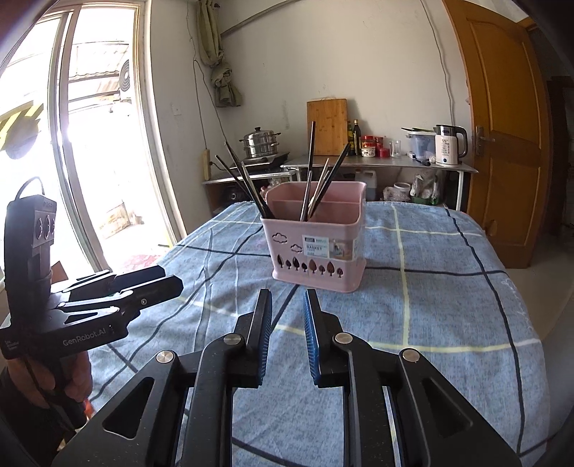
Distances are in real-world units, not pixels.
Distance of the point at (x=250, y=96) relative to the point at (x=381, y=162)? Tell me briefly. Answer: Straight line: 120.3 cm.
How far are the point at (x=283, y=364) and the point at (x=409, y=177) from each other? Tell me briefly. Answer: Somewhere around 162.1 cm.
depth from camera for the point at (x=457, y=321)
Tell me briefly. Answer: 20.7 cm.
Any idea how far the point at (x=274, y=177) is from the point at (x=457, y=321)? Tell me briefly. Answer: Straight line: 125.6 cm.
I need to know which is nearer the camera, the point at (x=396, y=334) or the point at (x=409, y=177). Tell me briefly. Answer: Pretty sure it's the point at (x=396, y=334).
